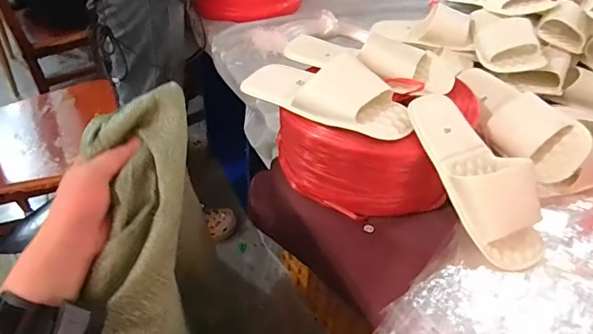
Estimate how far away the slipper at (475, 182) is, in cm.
53.3
